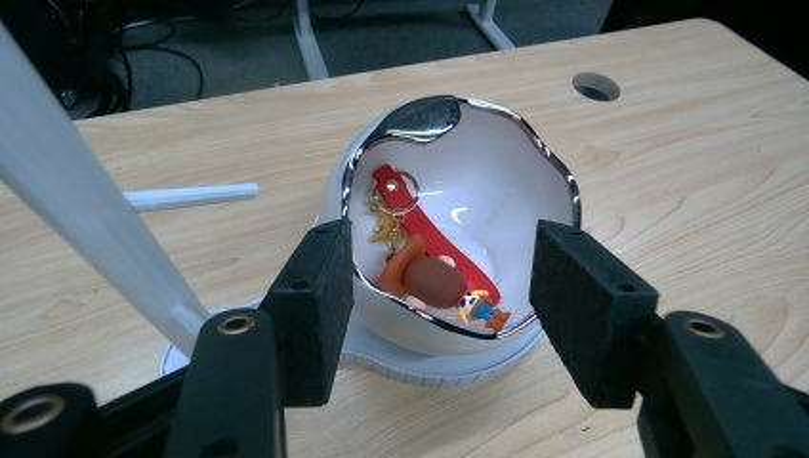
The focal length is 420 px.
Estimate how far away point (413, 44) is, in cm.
161.9
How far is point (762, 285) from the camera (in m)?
0.30
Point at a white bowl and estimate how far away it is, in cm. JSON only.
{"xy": [495, 182], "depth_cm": 25.8}
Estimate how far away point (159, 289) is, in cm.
15.2
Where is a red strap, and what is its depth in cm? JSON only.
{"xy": [397, 197], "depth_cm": 25.9}
